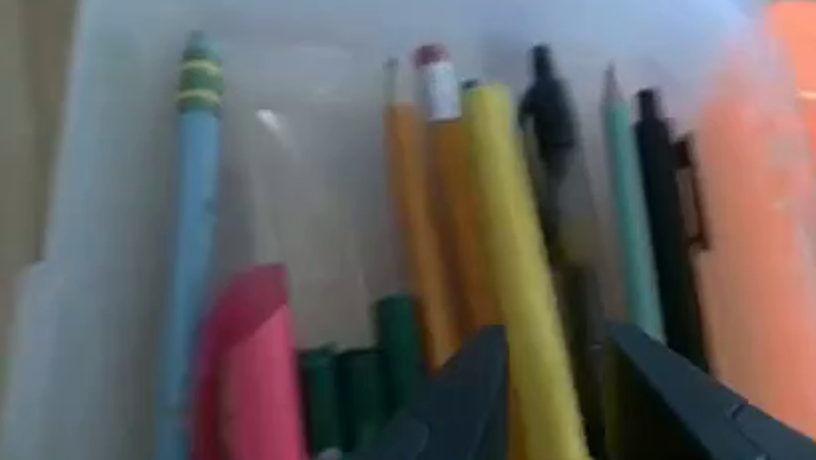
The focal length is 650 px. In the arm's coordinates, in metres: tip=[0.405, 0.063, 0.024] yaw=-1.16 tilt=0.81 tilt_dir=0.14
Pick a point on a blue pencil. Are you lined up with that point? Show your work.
Blue pencil: pixel (184, 237)
Spot straight below the gripper: (551, 348)
Gap right in the picture ≈ -0.063 m
Gap up in the picture ≈ 0.019 m
Picture right, in the arm's axes = (cos(yaw), sin(yaw)) = (cos(-1.16), sin(-1.16)) = (0.399, -0.917)
Picture up, in the arm's axes = (-sin(yaw), cos(yaw)) = (0.917, 0.399)
Move = gap right * picture right + gap up * picture up = -0.063 * (0.399, -0.917) + 0.019 * (0.917, 0.399) = (-0.008, 0.065) m
Target = tip + move = (0.405, 0.063) + (-0.008, 0.065) = (0.397, 0.128) m
Length of the move = sqrt((-0.008)^2 + 0.065^2) = 0.065 m
Lined up (within 0.02 m)? 0.065 >= 0.02, so no
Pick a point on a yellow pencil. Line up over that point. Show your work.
Yellow pencil: pixel (508, 237)
Spot straight below the gripper: (551, 348)
Gap right in the picture ≈ -0.007 m
Gap up in the picture ≈ 0.018 m
Picture right, in the arm's axes = (cos(yaw), sin(yaw)) = (cos(-1.16), sin(-1.16)) = (0.399, -0.917)
Picture up, in the arm's axes = (-sin(yaw), cos(yaw)) = (0.917, 0.399)
Move = gap right * picture right + gap up * picture up = -0.007 * (0.399, -0.917) + 0.018 * (0.917, 0.399) = (0.014, 0.014) m
Target = tip + move = (0.405, 0.063) + (0.014, 0.014) = (0.419, 0.077) m
Length of the move = sqrt(0.014^2 + 0.014^2) = 0.01980 m
Lined up before moving (within 0.02 m)? 0.01980 < 0.02, so yes
